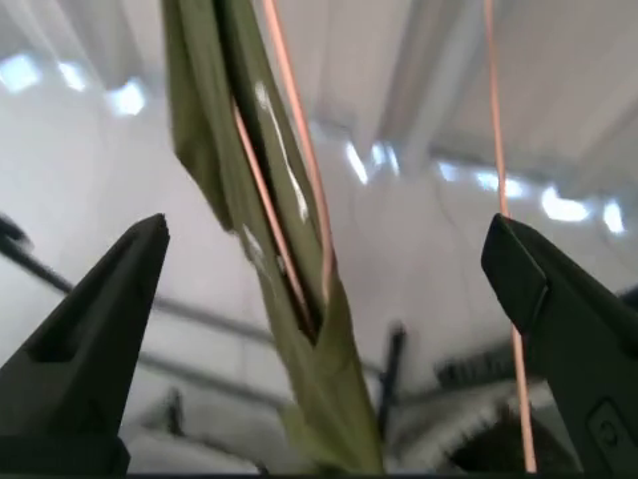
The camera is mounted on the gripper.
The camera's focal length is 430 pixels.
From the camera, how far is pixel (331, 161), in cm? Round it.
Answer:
Approximately 130 cm.
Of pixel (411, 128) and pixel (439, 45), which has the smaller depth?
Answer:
Pixel (439, 45) is closer to the camera.
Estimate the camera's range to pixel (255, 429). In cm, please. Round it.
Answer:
100 cm.
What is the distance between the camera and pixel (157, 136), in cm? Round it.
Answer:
Close to 128 cm.
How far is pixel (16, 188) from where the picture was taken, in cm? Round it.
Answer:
The depth is 117 cm.
